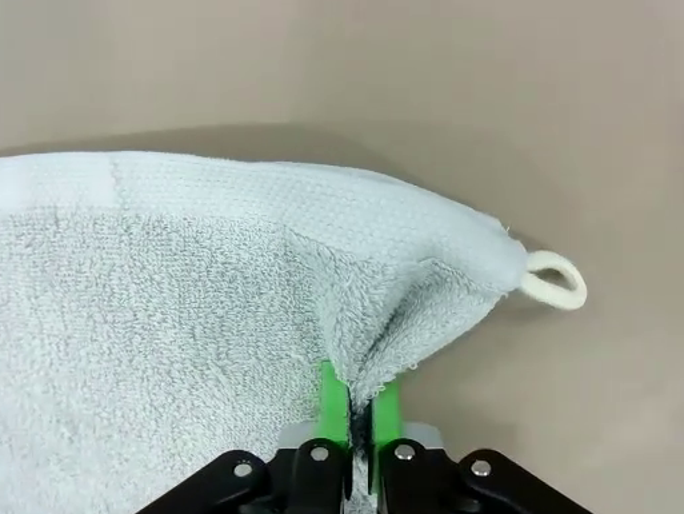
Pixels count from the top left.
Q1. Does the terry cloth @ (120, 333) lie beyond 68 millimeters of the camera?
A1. Yep

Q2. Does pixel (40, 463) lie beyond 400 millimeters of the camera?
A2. Nope

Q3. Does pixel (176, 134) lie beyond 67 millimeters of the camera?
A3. Yep

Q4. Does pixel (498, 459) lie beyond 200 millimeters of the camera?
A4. Nope

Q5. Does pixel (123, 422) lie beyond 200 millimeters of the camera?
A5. Nope

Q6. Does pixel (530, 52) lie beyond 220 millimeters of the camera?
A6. Nope

